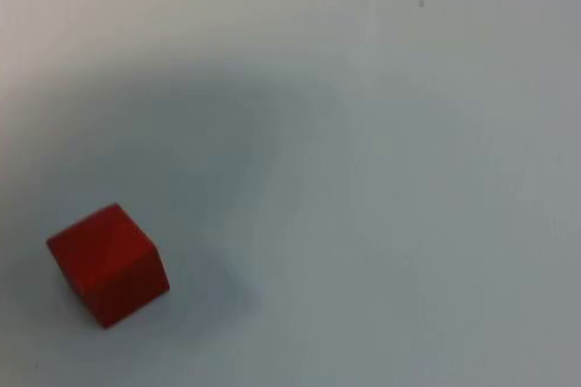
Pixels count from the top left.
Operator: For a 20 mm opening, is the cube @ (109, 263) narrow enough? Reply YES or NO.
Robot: NO
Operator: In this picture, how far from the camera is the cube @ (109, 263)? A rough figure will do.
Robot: Somewhere near 42 cm.
